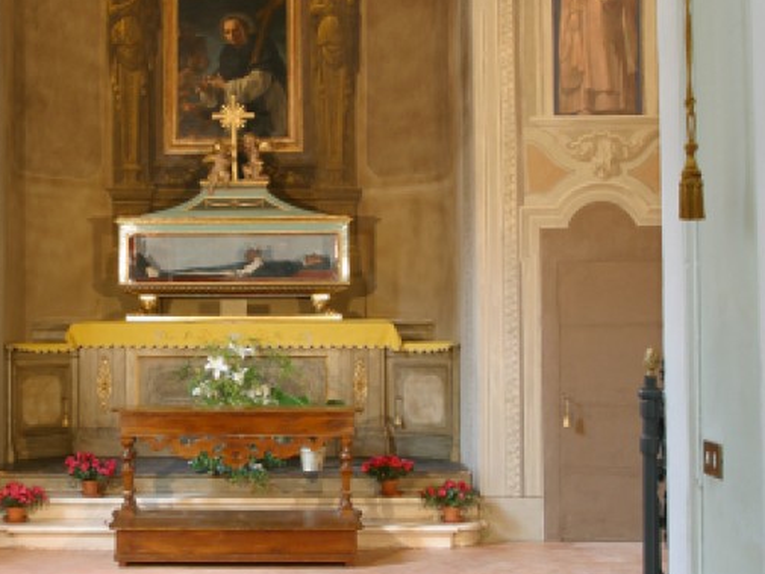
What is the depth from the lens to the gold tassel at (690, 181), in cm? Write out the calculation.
Edges: (692, 141), (691, 221)
Actual size across the view ≈ 25.4 cm
Size in pixels = √((692 − 691)² + (221 − 141)²) = 80 px
Focal length ≈ 1380 px
Distance = focal length × actual size / size in pixels = 1380 × 25.4 / 80 = 438.1 cm
